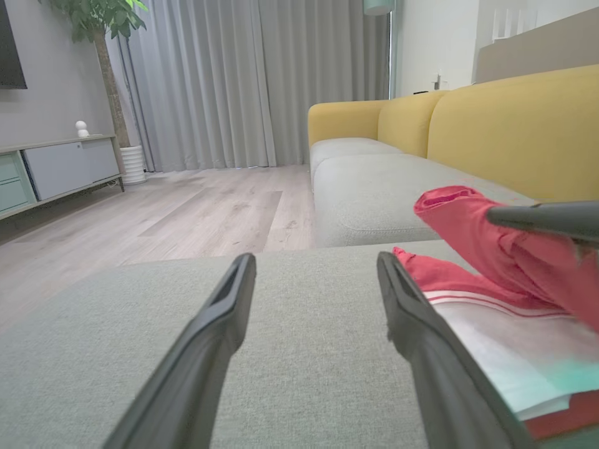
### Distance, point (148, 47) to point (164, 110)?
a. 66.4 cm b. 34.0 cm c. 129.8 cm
a

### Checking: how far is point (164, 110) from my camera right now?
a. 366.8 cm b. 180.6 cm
a

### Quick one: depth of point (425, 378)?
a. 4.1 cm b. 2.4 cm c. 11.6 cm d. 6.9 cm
d

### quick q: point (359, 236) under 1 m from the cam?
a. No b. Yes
b

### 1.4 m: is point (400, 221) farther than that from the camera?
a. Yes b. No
b

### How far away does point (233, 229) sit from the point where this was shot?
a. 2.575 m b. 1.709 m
b

